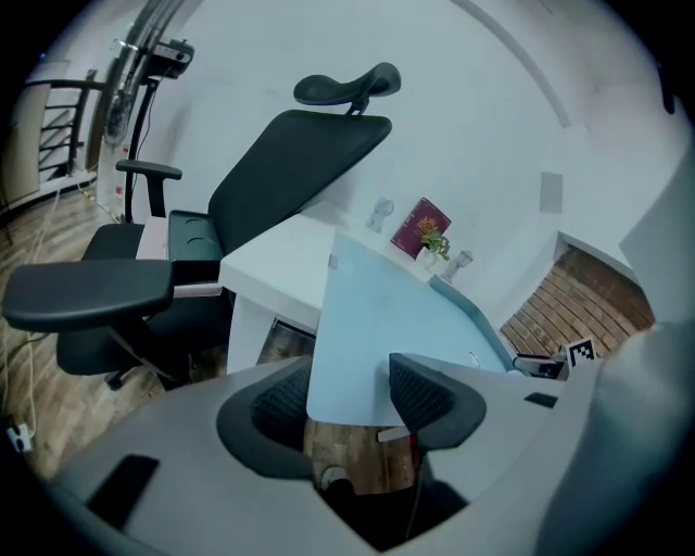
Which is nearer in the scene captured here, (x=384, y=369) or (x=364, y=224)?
(x=384, y=369)

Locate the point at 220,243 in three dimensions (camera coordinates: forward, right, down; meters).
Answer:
(0.375, -0.346, -0.088)

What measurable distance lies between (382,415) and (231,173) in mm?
688

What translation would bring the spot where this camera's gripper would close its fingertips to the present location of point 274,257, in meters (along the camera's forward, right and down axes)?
(0.025, -0.073, -0.069)

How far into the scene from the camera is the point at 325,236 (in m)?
0.257

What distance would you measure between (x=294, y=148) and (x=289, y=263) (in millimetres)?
325

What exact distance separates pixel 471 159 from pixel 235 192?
0.891m

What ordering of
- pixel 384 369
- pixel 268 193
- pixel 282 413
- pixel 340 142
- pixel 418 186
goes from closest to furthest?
pixel 282 413 → pixel 384 369 → pixel 340 142 → pixel 268 193 → pixel 418 186

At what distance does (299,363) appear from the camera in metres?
0.097

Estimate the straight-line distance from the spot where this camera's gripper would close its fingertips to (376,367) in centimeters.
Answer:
2.4

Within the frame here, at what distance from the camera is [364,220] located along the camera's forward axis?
638 millimetres

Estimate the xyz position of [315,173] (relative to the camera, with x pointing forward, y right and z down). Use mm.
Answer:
(253, -57, -178)

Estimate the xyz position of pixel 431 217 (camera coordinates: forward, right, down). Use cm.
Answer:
(58.6, 32.9, -23.1)

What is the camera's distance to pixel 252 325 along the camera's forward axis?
0.173m

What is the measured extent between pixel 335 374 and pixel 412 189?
27.15 inches

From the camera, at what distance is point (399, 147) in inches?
20.02

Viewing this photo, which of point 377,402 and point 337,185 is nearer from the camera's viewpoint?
point 377,402

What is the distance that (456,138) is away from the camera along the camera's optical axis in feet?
1.544

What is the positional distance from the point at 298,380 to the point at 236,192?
497 mm

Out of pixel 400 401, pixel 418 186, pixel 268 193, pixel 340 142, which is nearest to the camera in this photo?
pixel 400 401

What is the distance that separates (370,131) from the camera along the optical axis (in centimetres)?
22.2

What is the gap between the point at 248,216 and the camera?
322mm

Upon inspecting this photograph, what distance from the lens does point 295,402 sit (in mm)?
85

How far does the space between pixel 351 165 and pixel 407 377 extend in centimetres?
27.9

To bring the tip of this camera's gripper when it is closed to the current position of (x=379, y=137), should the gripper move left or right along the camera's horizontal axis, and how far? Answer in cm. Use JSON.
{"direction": "right", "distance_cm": 4.2}

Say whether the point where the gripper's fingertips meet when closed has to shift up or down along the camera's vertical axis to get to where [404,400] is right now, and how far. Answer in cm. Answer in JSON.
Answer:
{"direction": "down", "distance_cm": 3.2}

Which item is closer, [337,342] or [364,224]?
[337,342]
